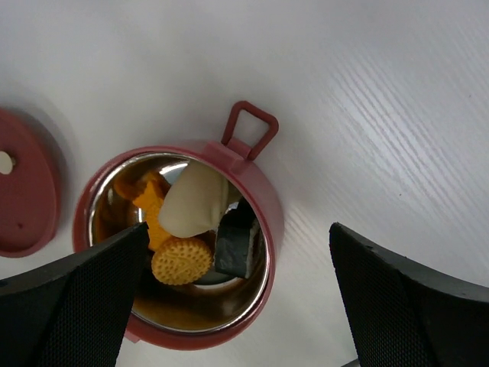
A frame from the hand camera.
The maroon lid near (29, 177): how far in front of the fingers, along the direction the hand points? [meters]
In the pointing direction, the distance still to close between the jaws and the maroon lid near (29, 177) is 0.112 meters.
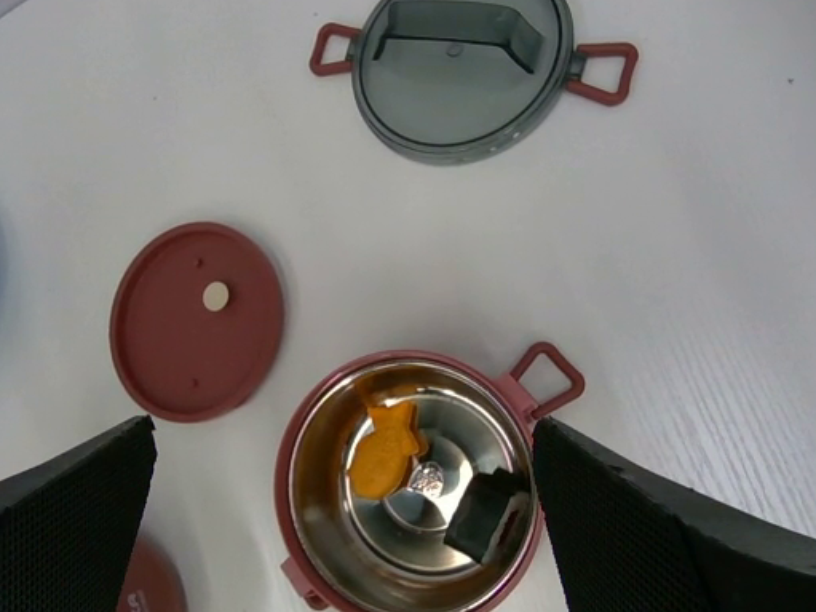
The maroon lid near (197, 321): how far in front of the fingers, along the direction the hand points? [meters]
In the pointing direction, the distance still to close between the jaws and the maroon lid near (197, 321) is 0.222 meters.
